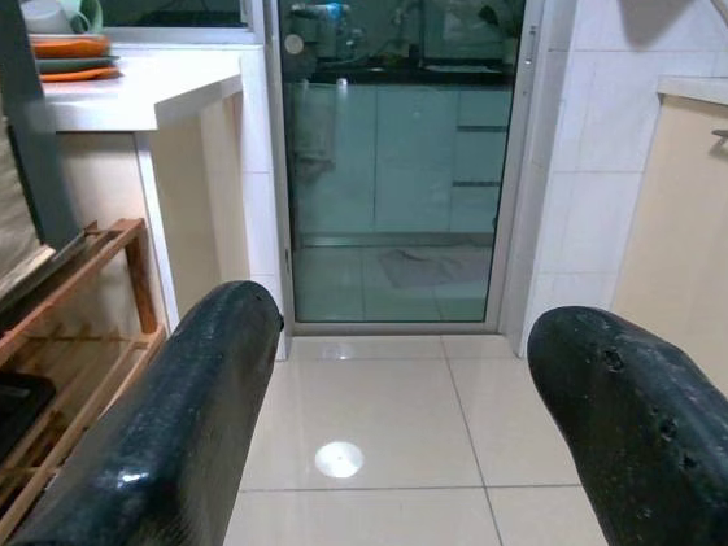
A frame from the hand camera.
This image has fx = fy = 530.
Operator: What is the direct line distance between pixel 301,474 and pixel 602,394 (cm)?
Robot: Roughly 104.0 centimetres
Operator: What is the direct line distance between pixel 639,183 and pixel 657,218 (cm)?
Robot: Roughly 10.2 centimetres
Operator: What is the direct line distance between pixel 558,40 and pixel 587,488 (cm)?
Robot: Roughly 119.6 centimetres
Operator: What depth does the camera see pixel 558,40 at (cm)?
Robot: Roughly 108.8 centimetres
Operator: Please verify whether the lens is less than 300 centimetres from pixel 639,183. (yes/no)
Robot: Yes
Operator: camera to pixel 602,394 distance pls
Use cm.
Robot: Roughly 7.7 centimetres
